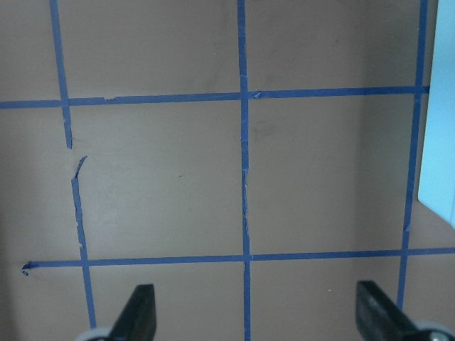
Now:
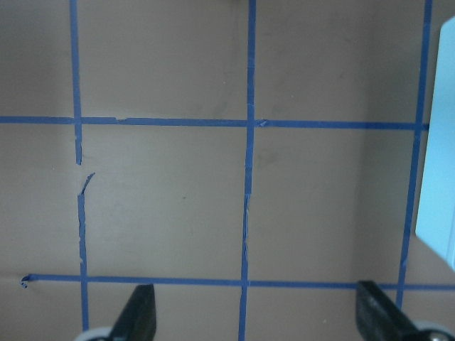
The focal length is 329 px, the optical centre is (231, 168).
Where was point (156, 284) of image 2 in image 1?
[158, 264]
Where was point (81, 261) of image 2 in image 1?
[80, 245]
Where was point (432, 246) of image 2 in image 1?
[435, 211]
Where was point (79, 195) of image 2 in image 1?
[73, 180]
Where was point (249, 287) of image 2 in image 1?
[251, 261]
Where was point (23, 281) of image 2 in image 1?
[23, 269]
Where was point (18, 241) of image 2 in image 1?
[15, 229]
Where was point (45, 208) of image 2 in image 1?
[39, 195]
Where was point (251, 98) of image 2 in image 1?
[243, 69]
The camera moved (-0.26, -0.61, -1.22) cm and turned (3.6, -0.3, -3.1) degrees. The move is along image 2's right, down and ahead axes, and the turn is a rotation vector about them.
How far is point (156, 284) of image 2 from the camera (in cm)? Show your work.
Match in image 1: (158, 264)
Lens distortion: small
Corrected for the turn = (158, 264) rotated by (-3.6, 0.3, 3.1) degrees = (153, 283)
Shift in x = 153 − 156 = -3 px, too small to triangulate
Estimated depth ≈ 51.1 cm
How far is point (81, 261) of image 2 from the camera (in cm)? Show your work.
Match in image 1: (80, 245)
Lens distortion: small
Corrected for the turn = (80, 245) rotated by (-3.6, 0.3, 3.1) degrees = (75, 259)
Shift in x = 75 − 81 = -6 px, too small to triangulate
Estimated depth ≈ 50.5 cm
